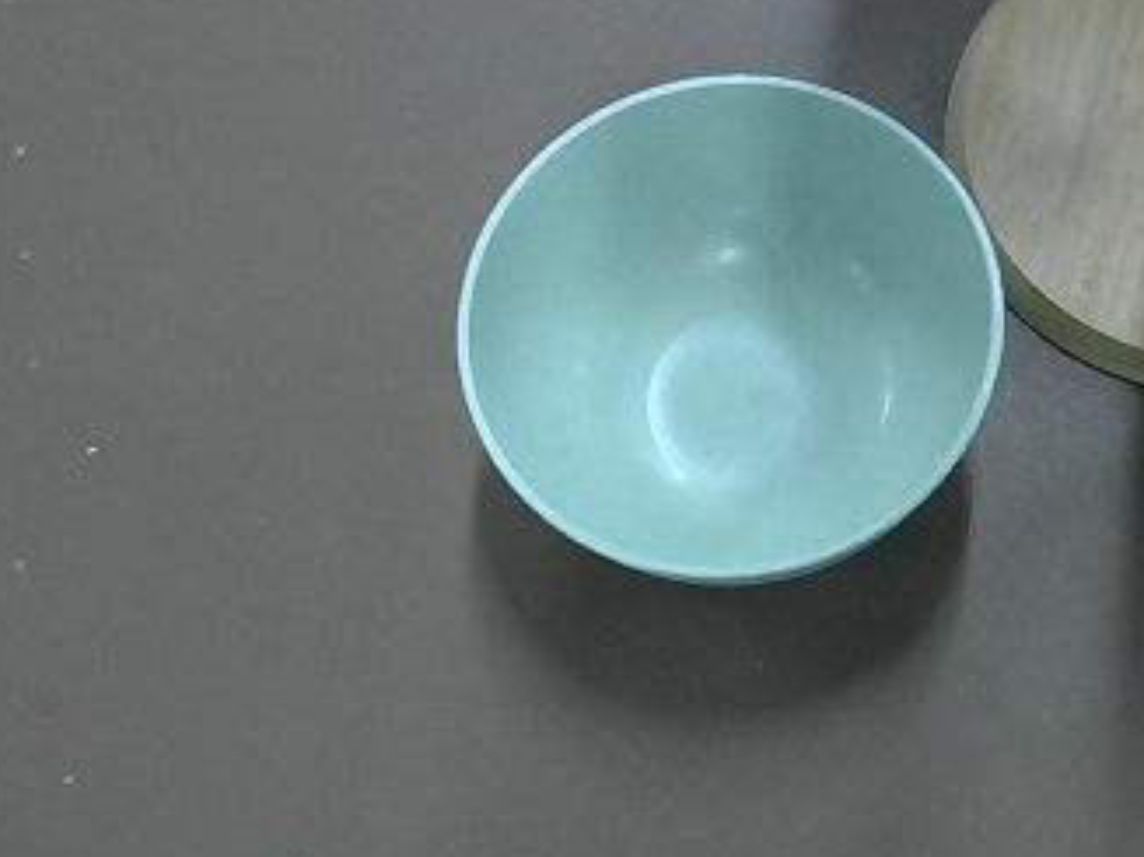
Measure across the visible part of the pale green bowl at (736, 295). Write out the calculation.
Real size ≈ 13.1 cm
Edges: (460, 330), (1002, 330)
Apparent size = 1002 - 460 = 542 px
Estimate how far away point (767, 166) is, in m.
0.42
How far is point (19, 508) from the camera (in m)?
0.45
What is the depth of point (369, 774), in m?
0.43
